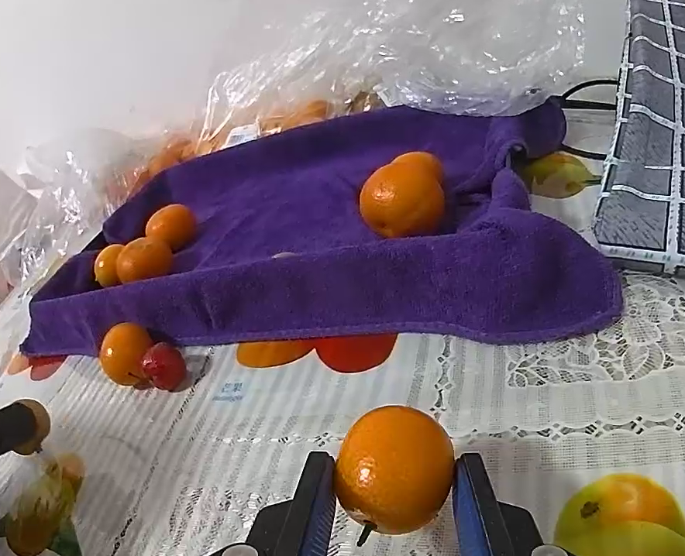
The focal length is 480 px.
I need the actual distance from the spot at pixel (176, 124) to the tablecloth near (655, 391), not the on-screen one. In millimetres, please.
653

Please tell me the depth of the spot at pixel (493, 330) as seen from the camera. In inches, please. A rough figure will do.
7

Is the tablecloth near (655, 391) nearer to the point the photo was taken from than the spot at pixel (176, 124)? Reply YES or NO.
YES

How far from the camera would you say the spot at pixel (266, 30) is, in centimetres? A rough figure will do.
47

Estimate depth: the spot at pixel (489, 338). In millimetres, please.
179

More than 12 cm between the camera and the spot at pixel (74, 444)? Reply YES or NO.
YES

